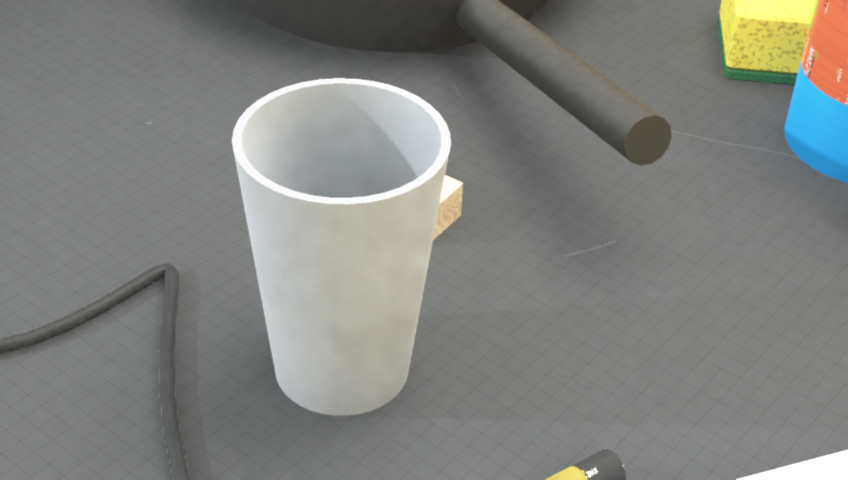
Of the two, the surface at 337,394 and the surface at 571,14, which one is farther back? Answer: the surface at 571,14
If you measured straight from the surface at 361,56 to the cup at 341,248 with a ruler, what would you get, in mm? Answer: 281 mm
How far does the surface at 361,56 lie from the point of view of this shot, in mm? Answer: 720 mm
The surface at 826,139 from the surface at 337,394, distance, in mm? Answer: 277 mm
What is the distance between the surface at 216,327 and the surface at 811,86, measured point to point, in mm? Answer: 298 mm
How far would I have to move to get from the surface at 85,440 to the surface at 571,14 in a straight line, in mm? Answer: 384 mm
